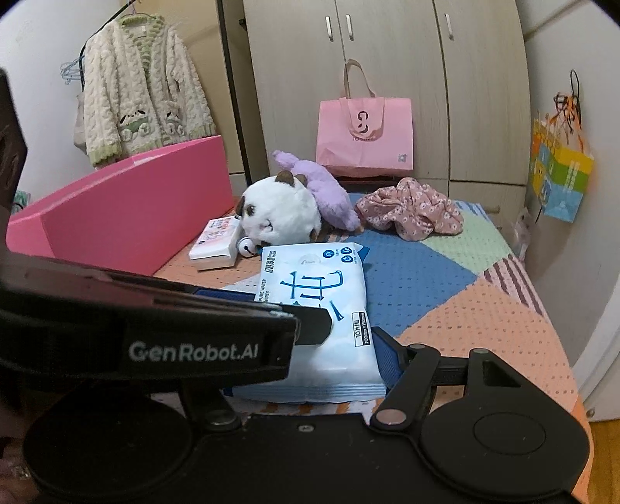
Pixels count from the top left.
Q1. What depth does the camera see pixel (201, 166) at (centimeters)? Return JSON.
A1. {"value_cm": 33.5}

Q2. What's the distance to pixel (221, 242) from the camera position (centimeters)? Return JSON.
A2. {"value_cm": 26.2}

Q3. Okay, how far behind pixel (437, 164) does pixel (252, 121) sit (centimeters)? Return JSON.
A3. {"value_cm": 18.3}

Q4. Tell me if pixel (467, 163) is farther away than pixel (207, 358). Return JSON.
A4. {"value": true}

Q5. From where this photo was taken, how far away is pixel (211, 67) (centimeters)? Return JSON.
A5. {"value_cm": 101.3}

Q6. Calculate the distance from pixel (437, 164) to pixel (252, 121). Answer in centimeters. Return JSON.
A6. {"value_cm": 77.9}

Q7. how far apart pixel (467, 163) and pixel (211, 67)
Answer in centimeters. Return JSON.
A7. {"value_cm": 114.6}

